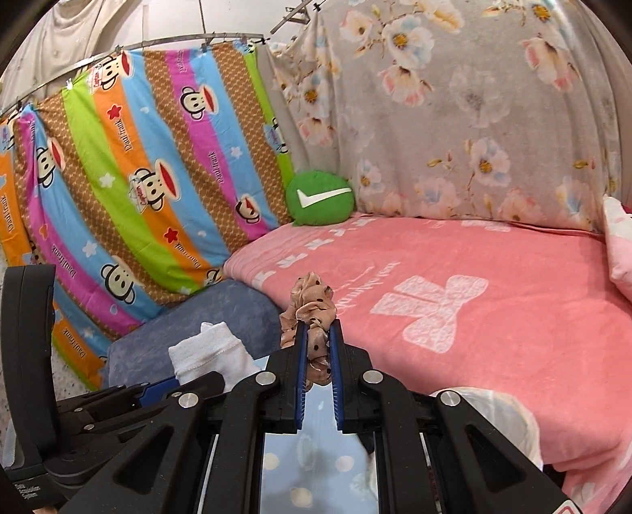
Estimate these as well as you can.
1. How far is point (388,184) from me, looking through this camera in cm? No need to be exact. Just the number.
107
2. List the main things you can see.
Bed, curtains, green cushion, scrunchie, white cloth, lined bin, gripper
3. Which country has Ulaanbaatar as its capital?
Ulaanbaatar is the capital of Mongolia.
4. Using depth, how far is the scrunchie located at (307,307) from point (275,236) in cm? No need to be exact. Just the number.
112
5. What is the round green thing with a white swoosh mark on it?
A cushion
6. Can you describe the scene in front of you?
I'm looking at a bed with pink bedding, with a floral curtain behind it and a brightly striped cartoon monkey curtain to the left. A round green cushion sits in the far corner of the bed. My black gripper is in the foreground, with a bunched-up brown spotted fabric item between its jaws.
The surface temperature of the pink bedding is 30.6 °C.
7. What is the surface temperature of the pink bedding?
30.6 °C
8. So how much further back is point (248,347) than the scrunchie located at (307,307), then in cm? No need to be exact. Just the number.
67
9. Depth reading at the pink bed located at (479,271) in cm? No need to be exact. Just the number.
56
